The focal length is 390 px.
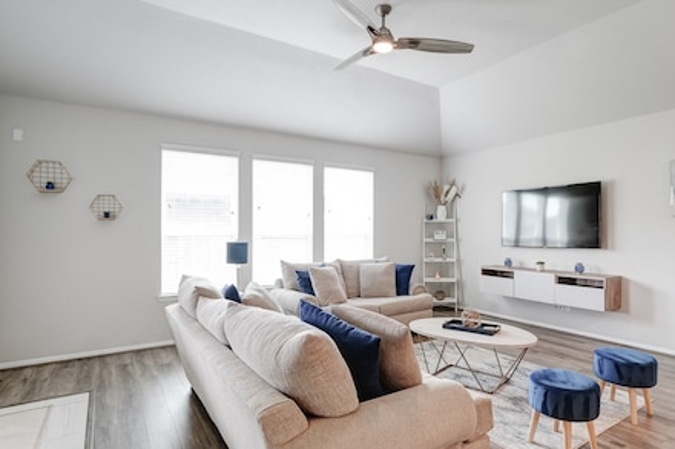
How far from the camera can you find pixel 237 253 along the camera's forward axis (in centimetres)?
476

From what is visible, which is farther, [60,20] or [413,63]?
[413,63]

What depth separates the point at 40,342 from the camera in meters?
4.47

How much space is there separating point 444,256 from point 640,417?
4.48 metres

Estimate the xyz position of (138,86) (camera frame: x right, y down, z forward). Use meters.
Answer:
(-2.07, -1.47, 4.48)

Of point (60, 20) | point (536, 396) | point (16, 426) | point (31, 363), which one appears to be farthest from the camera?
point (31, 363)

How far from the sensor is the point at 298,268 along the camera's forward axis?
5.21 metres

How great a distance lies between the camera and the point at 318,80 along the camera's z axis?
475 cm

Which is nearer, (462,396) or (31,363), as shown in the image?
(462,396)

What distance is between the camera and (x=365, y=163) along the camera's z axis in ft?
21.6

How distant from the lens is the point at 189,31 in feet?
12.7

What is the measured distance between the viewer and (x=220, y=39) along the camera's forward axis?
13.1ft

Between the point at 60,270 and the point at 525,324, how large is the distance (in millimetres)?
5902

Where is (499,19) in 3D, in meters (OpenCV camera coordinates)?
(1.46, -1.83, 3.40)

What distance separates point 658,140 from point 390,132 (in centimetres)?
351

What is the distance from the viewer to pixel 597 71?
13.0 feet

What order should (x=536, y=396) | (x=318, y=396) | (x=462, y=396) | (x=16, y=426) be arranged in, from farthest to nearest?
(x=16, y=426) > (x=536, y=396) > (x=462, y=396) > (x=318, y=396)

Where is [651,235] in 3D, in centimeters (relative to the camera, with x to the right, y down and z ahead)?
(369, 13, 424)

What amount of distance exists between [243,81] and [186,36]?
2.61ft

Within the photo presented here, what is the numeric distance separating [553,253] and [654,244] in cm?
128

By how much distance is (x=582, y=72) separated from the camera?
13.3 feet

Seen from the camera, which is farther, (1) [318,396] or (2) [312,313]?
(2) [312,313]

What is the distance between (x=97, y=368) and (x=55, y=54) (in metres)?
3.04
